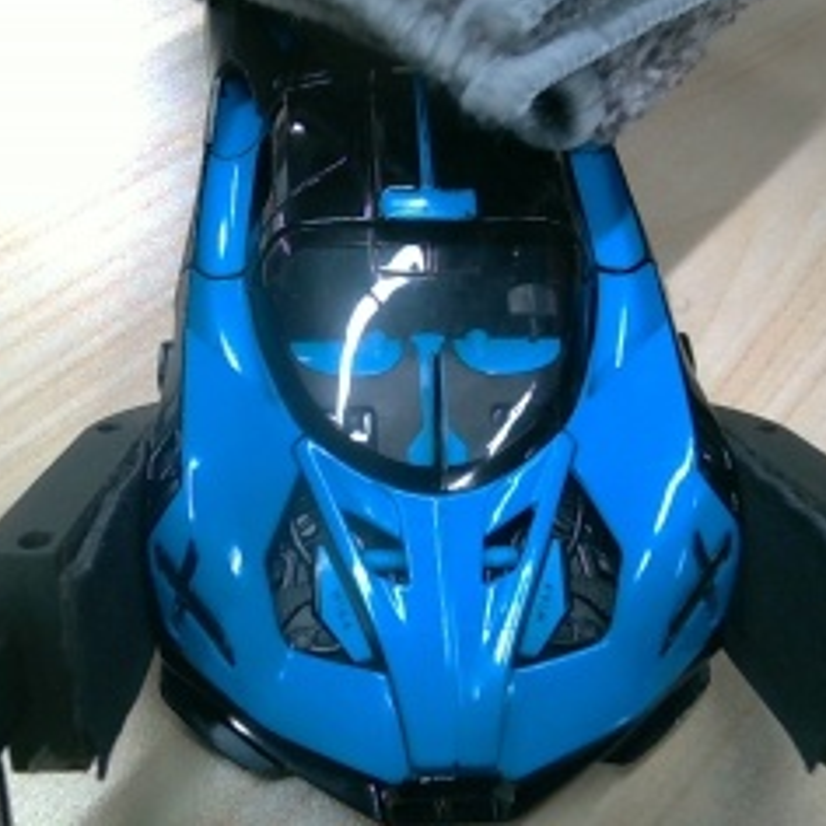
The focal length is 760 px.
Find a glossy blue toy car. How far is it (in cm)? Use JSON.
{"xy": [446, 491], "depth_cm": 7.4}
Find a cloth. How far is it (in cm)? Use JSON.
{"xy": [554, 57], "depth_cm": 7.1}
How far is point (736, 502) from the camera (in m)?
0.08
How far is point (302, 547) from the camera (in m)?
0.07
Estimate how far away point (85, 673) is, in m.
0.07
